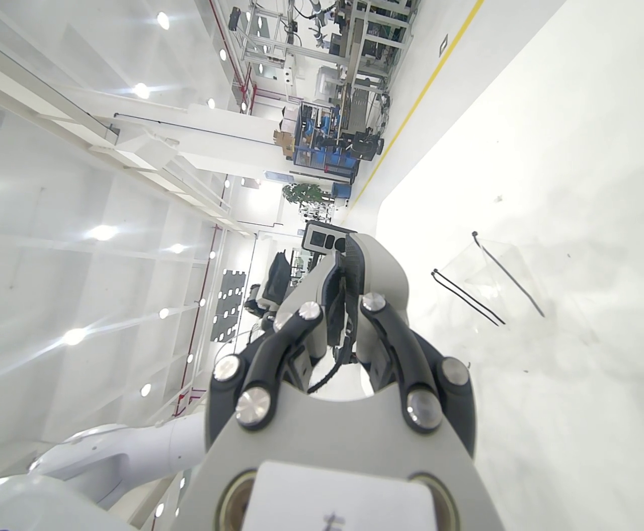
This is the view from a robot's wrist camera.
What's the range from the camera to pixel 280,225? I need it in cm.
679.7 centimetres
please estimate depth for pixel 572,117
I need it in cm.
20.2 centimetres
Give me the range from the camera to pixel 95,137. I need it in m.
3.645 metres
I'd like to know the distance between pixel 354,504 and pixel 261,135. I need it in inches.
223.9 inches
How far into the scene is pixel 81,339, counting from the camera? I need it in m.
3.726 metres
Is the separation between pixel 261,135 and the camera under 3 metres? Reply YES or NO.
NO
